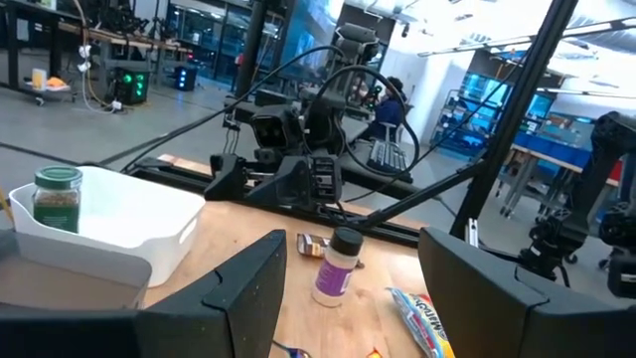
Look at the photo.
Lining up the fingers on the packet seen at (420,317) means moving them 0.129 metres right and 0.275 metres down.
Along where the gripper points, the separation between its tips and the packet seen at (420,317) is 0.260 metres.
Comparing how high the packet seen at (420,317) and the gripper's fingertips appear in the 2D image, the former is lower.
